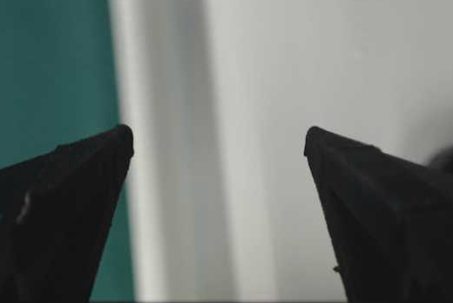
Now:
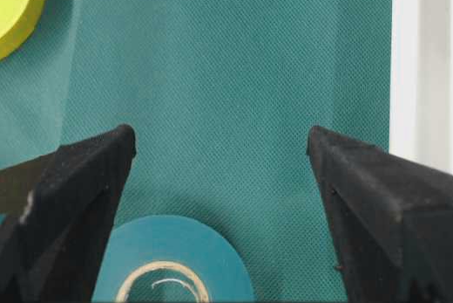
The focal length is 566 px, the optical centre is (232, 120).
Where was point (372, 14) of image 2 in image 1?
hidden
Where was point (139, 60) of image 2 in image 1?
out of view
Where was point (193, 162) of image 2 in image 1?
out of view
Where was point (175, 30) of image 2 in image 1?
out of view
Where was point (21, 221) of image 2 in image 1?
on the gripper
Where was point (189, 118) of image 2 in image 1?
out of view
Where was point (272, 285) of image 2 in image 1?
out of view
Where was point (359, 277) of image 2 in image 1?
on the gripper
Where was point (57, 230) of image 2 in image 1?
on the gripper
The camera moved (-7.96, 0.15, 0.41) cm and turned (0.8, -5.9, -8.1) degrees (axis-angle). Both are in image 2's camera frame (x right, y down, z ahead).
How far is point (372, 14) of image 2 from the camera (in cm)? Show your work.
Match in image 1: hidden, so can't triangulate
Estimated depth ~ 26.3 cm
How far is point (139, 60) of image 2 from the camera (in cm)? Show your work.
Match in image 1: out of view, so can't triangulate
Estimated depth ~ 25.2 cm
